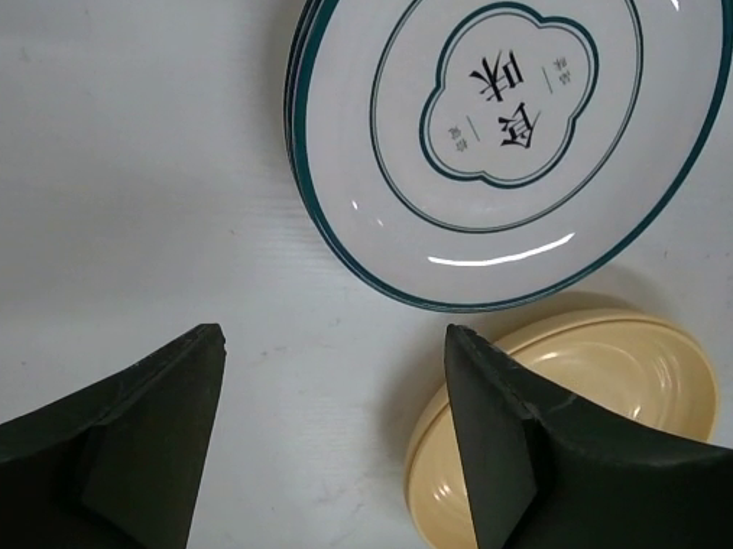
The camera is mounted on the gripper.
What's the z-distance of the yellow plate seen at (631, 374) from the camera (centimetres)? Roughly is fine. 35 cm from the camera.
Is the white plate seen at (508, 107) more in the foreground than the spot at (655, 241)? yes
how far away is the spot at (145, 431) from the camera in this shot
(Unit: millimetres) Approximately 97 mm.
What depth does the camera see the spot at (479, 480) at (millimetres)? Somewhere near 114 mm.
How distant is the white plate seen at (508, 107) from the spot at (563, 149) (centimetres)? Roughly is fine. ~4 cm
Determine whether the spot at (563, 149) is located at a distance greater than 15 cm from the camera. yes
